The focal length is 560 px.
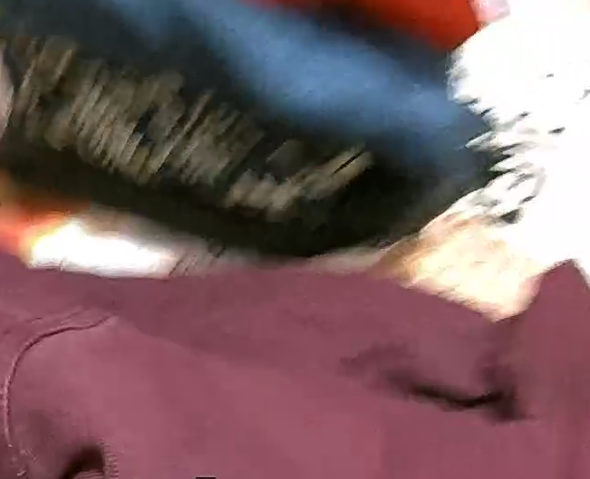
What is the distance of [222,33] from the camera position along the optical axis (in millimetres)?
204

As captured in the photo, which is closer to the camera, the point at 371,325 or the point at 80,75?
the point at 371,325

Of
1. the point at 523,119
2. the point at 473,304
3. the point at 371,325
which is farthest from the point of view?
the point at 523,119

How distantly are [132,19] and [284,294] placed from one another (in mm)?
132

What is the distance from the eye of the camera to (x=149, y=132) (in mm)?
273

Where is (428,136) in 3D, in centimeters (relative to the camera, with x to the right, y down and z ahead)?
(5.2, -4.1, 20.9)

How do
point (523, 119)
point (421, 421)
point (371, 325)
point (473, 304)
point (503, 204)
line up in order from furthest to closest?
point (523, 119) → point (503, 204) → point (473, 304) → point (371, 325) → point (421, 421)

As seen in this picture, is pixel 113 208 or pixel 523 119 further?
pixel 523 119

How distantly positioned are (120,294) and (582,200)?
10.62 inches

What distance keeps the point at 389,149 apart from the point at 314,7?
0.061 meters

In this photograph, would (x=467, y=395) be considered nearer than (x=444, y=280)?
Yes

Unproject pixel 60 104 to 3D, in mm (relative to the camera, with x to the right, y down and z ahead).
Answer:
(-119, -76, 273)

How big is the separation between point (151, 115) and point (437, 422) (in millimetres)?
189

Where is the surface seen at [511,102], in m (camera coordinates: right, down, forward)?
(0.167, -0.109, 0.398)

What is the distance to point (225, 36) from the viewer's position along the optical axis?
0.205m

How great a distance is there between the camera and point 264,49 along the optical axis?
20.4 centimetres

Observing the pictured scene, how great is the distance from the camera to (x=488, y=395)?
0.210m

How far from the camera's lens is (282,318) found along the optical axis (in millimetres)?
229

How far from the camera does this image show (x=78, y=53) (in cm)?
24.2

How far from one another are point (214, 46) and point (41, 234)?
0.548ft

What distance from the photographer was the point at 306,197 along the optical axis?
274mm

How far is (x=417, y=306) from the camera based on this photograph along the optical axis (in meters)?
0.237

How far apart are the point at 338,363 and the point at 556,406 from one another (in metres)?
0.093
